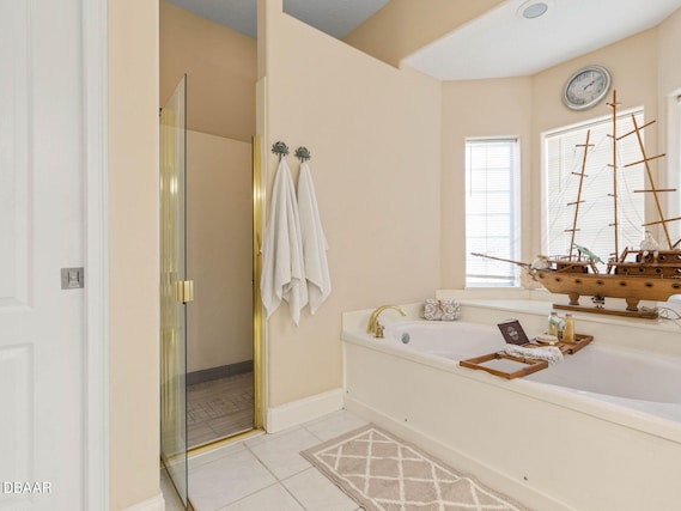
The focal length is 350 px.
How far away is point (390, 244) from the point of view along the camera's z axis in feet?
9.61

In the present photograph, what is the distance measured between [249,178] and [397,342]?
2.00m

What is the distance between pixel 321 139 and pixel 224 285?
62.1 inches

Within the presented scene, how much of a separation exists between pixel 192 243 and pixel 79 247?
169 centimetres

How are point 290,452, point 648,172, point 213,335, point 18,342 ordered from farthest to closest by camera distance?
point 213,335, point 648,172, point 290,452, point 18,342

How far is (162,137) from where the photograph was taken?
1.83m

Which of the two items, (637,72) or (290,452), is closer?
(290,452)

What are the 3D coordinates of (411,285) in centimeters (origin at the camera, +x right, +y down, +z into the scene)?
(62, 26, 311)

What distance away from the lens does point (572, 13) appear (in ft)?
8.08

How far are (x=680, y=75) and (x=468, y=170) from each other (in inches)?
60.7

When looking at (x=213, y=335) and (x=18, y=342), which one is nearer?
(x=18, y=342)

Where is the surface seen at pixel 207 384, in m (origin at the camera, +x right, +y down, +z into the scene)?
(-1.13, 1.10, 2.99)

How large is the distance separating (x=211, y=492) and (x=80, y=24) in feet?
6.67

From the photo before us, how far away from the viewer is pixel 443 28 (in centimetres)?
273

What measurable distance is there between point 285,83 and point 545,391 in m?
2.23

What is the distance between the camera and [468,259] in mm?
3452

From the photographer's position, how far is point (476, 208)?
11.4 feet

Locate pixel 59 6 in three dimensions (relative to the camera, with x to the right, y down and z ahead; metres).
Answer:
(-1.00, -0.88, 1.24)

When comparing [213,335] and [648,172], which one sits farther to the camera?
[213,335]

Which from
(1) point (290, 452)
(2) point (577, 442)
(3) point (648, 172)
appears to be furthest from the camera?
(3) point (648, 172)

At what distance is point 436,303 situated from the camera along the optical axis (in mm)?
3093

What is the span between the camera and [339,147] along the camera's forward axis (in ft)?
8.37

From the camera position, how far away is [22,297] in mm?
1193
